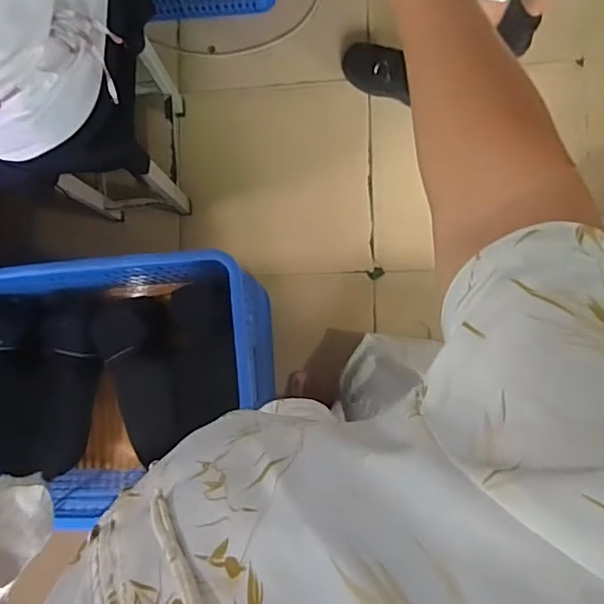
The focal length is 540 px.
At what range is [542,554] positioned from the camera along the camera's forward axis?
19.8 cm

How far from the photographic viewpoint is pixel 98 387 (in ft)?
3.447

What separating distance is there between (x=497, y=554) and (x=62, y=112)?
0.709 m

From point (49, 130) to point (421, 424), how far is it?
65.3 cm

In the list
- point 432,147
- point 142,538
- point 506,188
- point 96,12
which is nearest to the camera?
point 142,538

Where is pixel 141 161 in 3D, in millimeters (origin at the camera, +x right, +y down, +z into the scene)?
(-307, -265, 979)

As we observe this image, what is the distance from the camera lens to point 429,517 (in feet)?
0.748

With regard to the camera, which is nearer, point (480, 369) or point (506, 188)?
point (480, 369)

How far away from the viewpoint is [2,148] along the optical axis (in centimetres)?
69.2

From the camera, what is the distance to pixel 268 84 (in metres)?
1.426

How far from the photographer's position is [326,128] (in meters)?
1.443

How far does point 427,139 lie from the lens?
1.301ft

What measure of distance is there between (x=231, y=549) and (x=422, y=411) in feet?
0.392

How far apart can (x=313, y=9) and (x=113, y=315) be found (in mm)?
938

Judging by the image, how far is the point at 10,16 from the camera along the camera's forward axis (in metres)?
0.562

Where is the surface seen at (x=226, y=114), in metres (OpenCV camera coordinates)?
(-0.214, -0.510, 1.450)

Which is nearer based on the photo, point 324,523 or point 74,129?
point 324,523

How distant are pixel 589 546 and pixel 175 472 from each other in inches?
9.91

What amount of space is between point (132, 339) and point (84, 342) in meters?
0.088

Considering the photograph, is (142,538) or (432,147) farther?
(432,147)

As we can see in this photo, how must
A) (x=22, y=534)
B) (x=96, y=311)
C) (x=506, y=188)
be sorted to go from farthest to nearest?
(x=96, y=311) > (x=22, y=534) > (x=506, y=188)

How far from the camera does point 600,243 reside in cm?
30.2

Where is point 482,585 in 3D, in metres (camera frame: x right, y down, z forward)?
(0.061, 0.100, 0.204)
